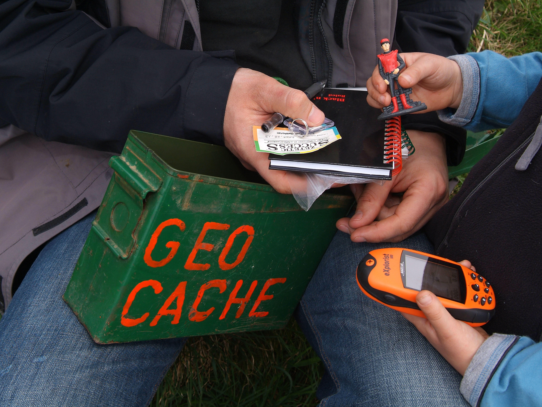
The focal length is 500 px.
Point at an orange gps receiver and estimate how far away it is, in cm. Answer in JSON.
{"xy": [424, 275], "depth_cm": 44.7}
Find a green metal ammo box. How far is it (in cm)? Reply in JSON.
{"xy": [193, 246], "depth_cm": 44.5}
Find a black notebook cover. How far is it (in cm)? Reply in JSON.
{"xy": [351, 132], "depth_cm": 49.1}
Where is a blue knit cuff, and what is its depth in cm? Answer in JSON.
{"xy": [466, 93], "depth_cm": 51.9}
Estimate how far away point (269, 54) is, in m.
0.584
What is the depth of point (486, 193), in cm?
45.4
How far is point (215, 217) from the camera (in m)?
0.439
